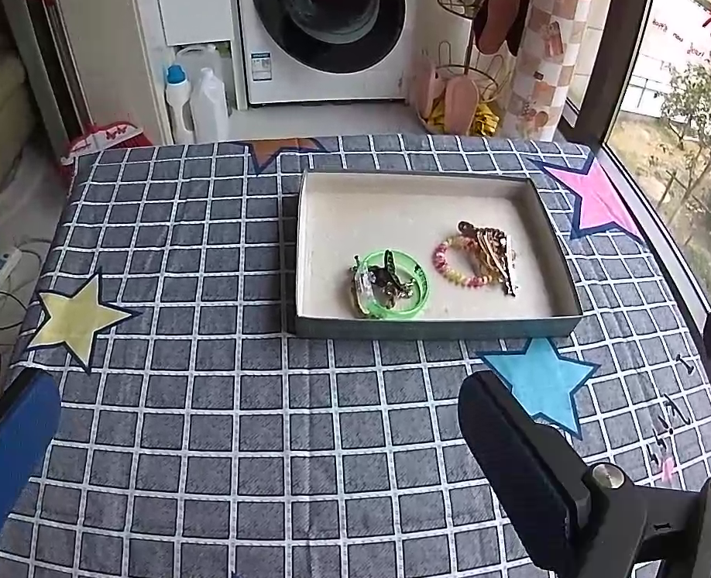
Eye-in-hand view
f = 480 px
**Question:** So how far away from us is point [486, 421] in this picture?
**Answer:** 106 mm

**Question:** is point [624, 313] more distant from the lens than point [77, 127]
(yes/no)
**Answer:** No

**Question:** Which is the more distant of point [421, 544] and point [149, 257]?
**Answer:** Point [149, 257]

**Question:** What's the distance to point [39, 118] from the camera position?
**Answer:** 1222 mm

